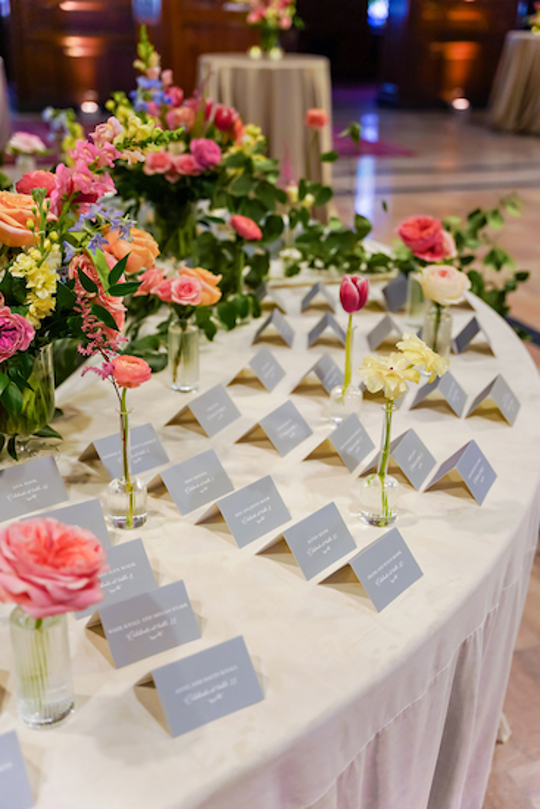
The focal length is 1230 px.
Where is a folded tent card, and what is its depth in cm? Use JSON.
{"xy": [205, 686], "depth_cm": 102.0}
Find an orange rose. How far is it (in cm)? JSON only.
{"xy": [134, 247], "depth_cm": 126.8}
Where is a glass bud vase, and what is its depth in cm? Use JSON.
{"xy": [381, 483], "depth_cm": 123.6}
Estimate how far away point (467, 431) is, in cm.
145.1
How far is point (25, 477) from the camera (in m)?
1.261
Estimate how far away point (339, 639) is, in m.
1.096
